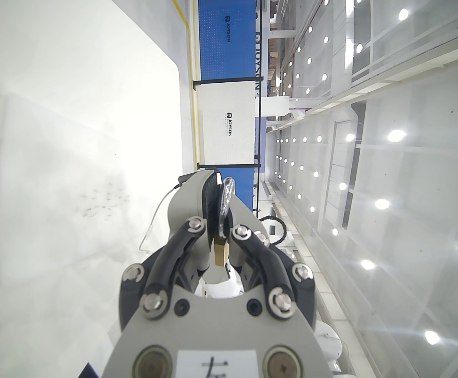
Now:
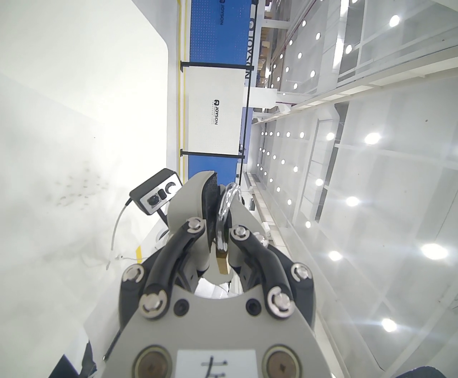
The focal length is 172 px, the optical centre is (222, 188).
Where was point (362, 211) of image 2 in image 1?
[394, 214]
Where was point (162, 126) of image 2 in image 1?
[177, 140]
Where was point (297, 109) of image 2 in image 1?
[312, 113]
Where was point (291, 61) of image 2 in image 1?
[301, 67]
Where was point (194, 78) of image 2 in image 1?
[206, 95]
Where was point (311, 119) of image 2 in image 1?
[328, 122]
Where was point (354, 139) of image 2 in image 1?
[376, 138]
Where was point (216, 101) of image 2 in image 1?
[228, 114]
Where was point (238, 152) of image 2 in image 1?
[254, 161]
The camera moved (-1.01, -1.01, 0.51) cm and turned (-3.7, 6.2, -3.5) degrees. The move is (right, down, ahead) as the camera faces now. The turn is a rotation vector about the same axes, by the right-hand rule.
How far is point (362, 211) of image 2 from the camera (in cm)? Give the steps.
Same point in image 1: (394, 214)
Lens distortion: too large to triangulate
Depth by eye ≈ 507.2 cm
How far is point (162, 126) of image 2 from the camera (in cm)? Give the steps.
Same point in image 1: (177, 140)
Lens distortion: small
Without the rotation = (177, 140) rotated by (3.7, -6.2, 3.5) degrees = (159, 122)
Parallax in y = 122 − 126 = -4 px, too small to triangulate
Depth by eye ≈ 57.0 cm
